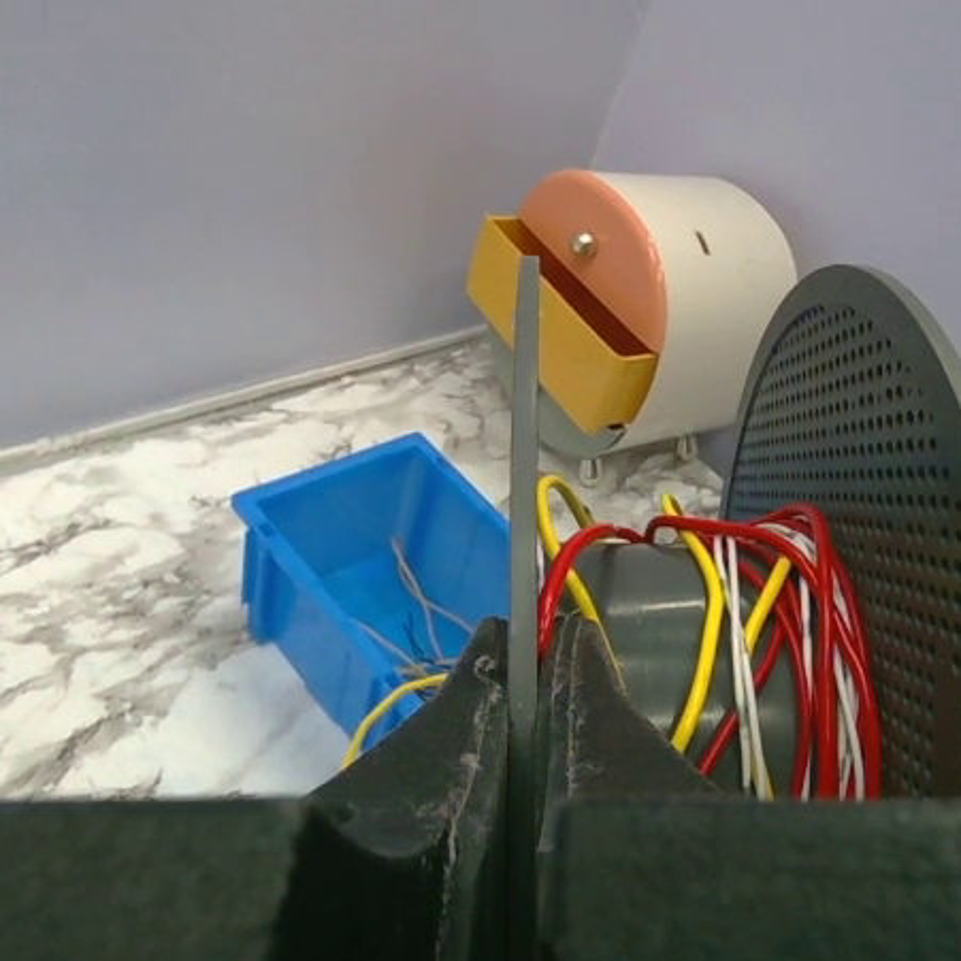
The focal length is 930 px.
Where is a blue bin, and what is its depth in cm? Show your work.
Pixel: (324, 516)
Endpoints: (255, 640), (470, 486)
Size in the image = sqrt((470 - 255)**2 + (640 - 486)**2) = 264 px
Physical size ~ 18.3 cm
Distance = focal length * physical size / size in the image = 930 * 18.3 / 264 = 64.5 cm
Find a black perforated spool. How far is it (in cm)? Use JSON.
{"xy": [864, 435], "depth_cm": 16.2}
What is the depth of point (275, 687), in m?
0.63
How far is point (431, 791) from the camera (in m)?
0.08
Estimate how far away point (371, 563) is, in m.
0.72
